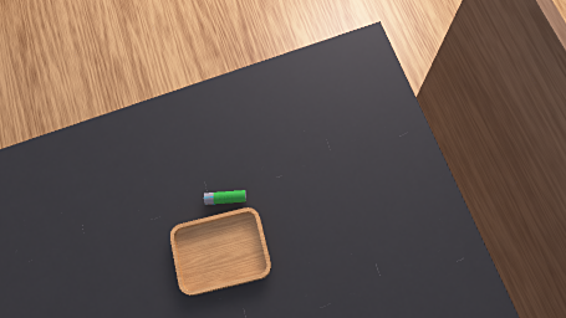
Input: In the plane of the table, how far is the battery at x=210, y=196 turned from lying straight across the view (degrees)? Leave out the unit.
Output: 4
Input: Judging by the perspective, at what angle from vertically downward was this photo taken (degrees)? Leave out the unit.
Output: 17
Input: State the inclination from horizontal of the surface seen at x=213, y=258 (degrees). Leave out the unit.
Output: 0
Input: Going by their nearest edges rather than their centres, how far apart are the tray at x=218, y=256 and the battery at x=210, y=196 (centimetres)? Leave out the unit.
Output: 1.1
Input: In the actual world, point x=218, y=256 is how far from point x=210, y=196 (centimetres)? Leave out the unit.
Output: 9.2
